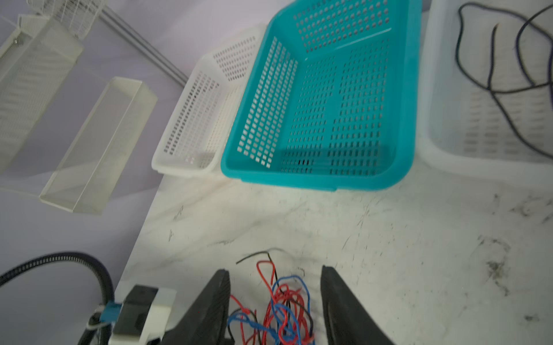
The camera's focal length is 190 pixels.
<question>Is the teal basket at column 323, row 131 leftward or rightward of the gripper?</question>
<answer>right</answer>
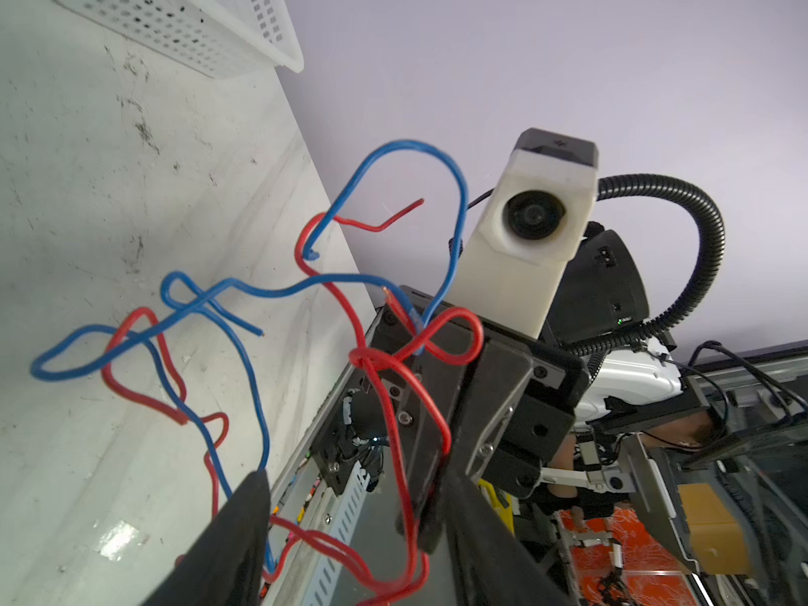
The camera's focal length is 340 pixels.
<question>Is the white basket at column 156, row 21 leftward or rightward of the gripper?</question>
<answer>left</answer>
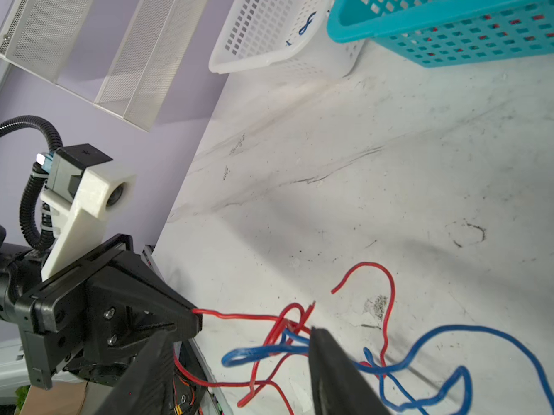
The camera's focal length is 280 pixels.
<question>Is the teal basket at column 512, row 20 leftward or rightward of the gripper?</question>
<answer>right</answer>
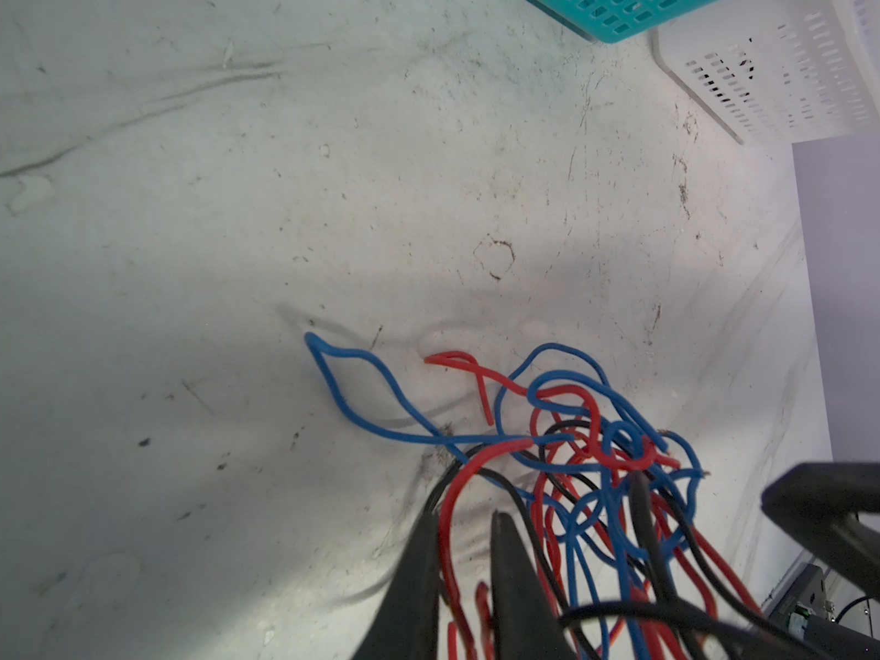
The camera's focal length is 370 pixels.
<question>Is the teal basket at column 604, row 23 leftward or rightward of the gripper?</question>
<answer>right</answer>
